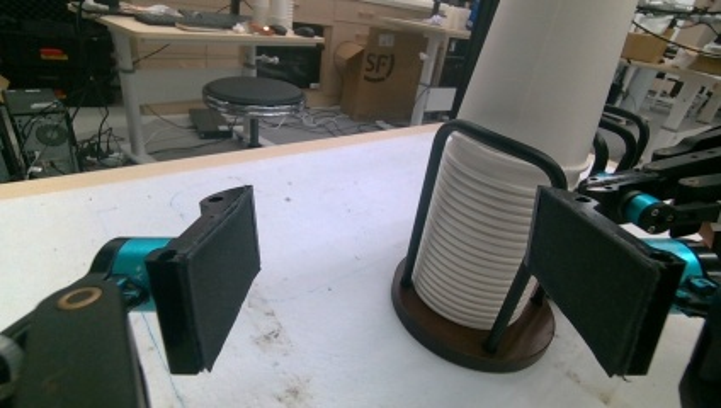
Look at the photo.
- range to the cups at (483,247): 19.5 centimeters.
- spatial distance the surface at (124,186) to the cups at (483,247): 30.8 centimeters.
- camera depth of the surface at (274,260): 26.9 centimeters.
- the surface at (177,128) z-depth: 212.9 centimeters.
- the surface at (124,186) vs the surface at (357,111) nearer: The surface at (124,186).
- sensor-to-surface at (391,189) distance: 40.0 centimeters.
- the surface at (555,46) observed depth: 15.5 centimeters.
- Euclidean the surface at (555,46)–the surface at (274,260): 21.4 centimeters.
